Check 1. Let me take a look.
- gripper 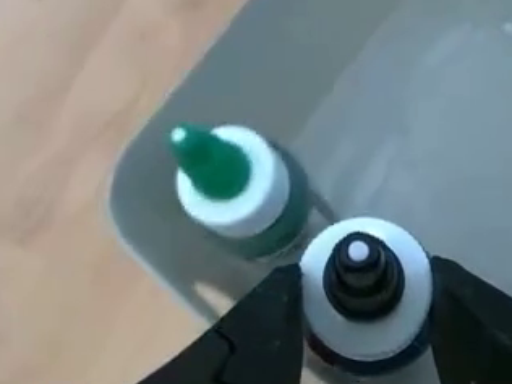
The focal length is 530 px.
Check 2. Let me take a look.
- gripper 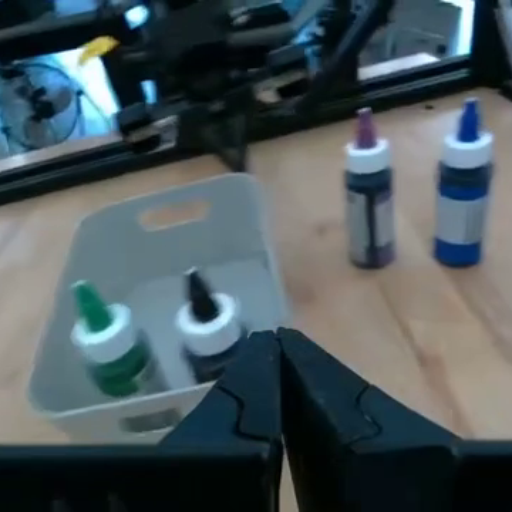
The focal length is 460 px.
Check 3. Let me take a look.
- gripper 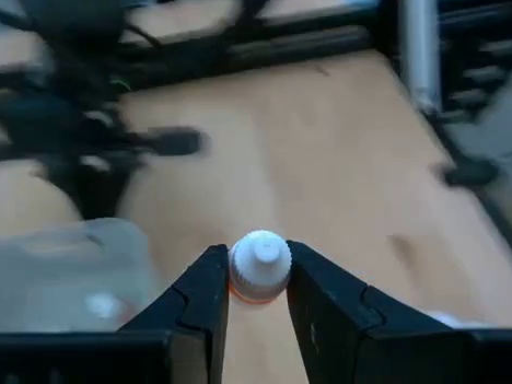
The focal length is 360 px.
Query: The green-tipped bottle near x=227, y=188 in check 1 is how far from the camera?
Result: About 124 millimeters
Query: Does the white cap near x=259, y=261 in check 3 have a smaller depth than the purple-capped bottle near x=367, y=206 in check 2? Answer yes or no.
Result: Yes
